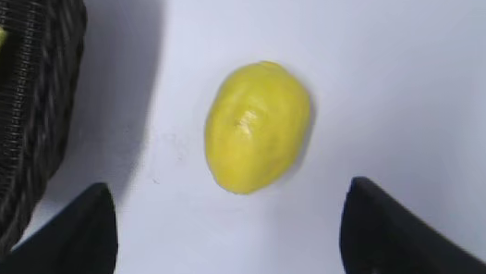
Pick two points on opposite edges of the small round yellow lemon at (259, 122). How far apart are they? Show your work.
Actual size ≈ 8.3 cm
Opposite edges: (226, 190), (286, 70)
Size in pixels = √((286 - 226)² + (190 - 70)²) = 134 px
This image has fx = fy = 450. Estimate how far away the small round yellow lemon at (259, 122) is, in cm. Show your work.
Depth = focal length × actual size / size in pixels = 450 × 8.3 / 134 = 27.9 cm
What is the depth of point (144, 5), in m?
0.322
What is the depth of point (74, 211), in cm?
10.0
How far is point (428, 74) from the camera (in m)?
0.301
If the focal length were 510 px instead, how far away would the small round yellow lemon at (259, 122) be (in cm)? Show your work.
Depth = focal length × actual size / size in pixels = 510 × 8.3 / 134 = 31.6 cm
